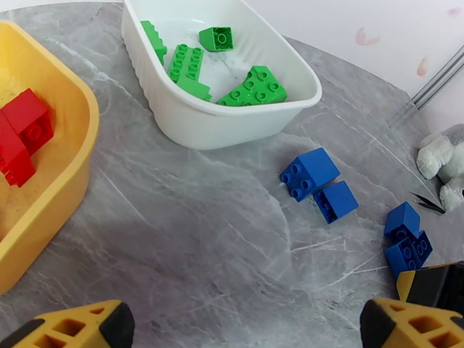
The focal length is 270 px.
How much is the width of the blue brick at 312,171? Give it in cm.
Around 3.3 cm, I'd say.

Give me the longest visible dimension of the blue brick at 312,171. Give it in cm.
Around 4.8 cm long.

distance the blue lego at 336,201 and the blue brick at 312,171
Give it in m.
About 0.044 m apart.

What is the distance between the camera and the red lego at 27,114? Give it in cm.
I'd say 13.6 cm.

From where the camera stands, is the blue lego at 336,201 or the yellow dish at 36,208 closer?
Pretty sure it's the yellow dish.

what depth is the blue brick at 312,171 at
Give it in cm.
Approximately 22.7 cm.

